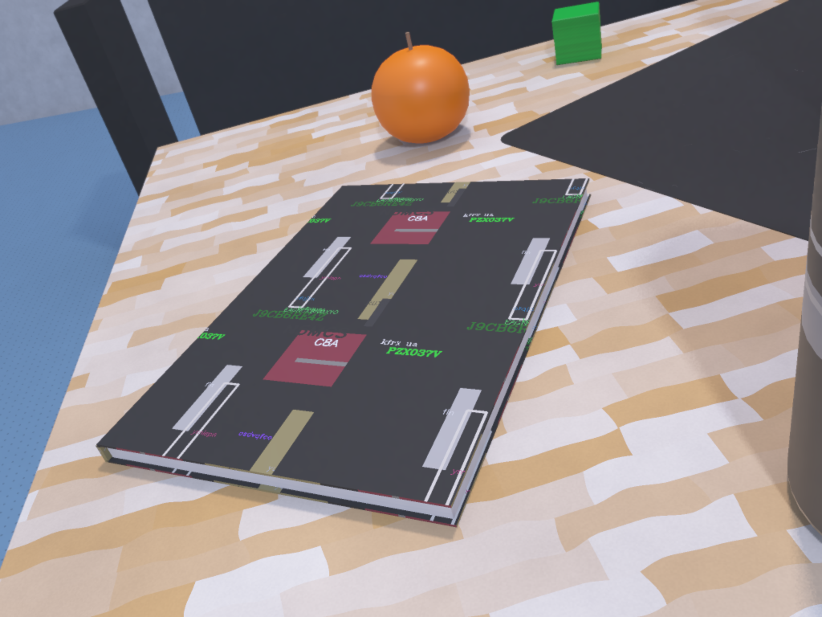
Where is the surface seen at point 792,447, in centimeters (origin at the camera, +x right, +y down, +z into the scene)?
(9.9, 3.6, 18.8)

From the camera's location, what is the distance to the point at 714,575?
0.183 m

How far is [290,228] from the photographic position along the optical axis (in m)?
0.407

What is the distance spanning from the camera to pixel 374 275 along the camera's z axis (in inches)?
12.77

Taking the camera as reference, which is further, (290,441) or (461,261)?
(461,261)

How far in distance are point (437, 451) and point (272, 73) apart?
0.688m

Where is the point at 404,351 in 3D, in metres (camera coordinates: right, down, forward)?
(-0.002, 0.016, 0.273)

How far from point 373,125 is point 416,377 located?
30.4 centimetres

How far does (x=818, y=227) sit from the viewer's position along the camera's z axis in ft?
0.492

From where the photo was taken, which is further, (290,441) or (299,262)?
(299,262)

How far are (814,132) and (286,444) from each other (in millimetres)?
304

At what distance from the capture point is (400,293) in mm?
307

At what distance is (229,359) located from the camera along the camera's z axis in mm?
294

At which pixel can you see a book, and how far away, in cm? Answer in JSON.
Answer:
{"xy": [367, 350], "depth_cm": 27.9}

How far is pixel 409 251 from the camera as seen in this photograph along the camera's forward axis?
336 millimetres

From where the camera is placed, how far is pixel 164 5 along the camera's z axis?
76.5 cm

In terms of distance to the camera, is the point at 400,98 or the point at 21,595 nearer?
the point at 21,595

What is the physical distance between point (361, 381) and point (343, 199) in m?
0.162
